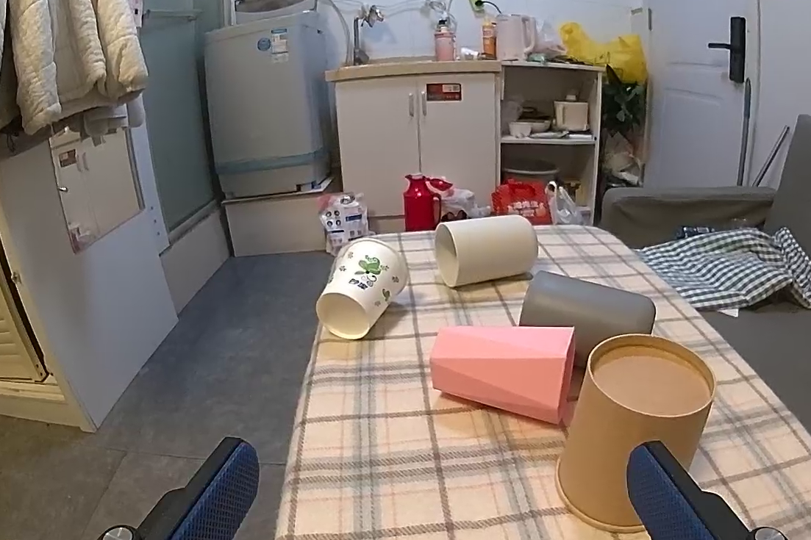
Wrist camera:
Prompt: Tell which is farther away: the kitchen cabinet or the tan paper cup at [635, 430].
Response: kitchen cabinet

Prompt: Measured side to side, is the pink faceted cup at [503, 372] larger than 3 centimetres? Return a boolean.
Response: True

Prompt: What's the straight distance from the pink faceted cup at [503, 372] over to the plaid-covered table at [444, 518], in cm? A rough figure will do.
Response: 10

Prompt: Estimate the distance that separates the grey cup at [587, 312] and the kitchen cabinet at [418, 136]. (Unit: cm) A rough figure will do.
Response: 173

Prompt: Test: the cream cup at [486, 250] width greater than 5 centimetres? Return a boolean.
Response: True

